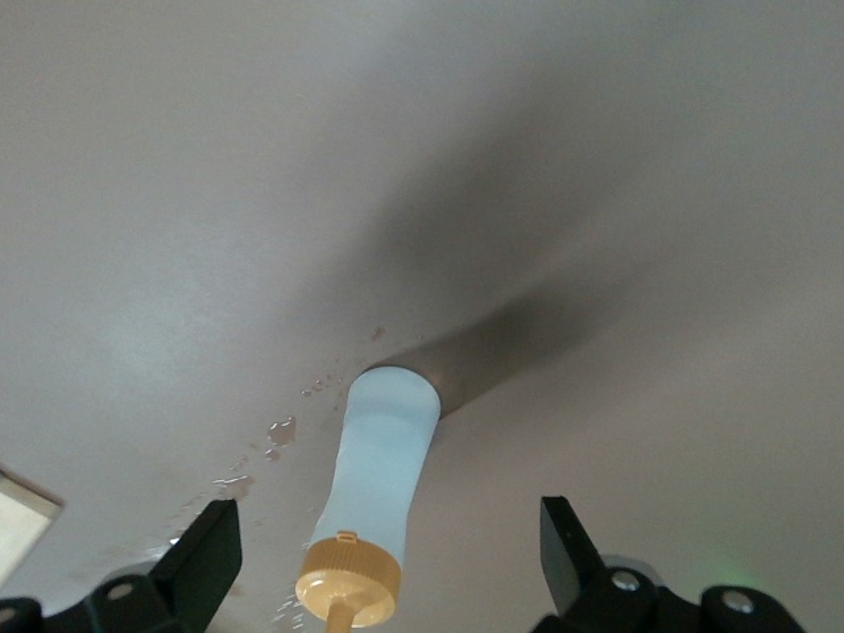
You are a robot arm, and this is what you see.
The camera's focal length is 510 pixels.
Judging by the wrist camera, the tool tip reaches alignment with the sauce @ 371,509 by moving down.
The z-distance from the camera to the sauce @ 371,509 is 264 millimeters.
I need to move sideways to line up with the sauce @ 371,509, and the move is 16 millimeters to the left.
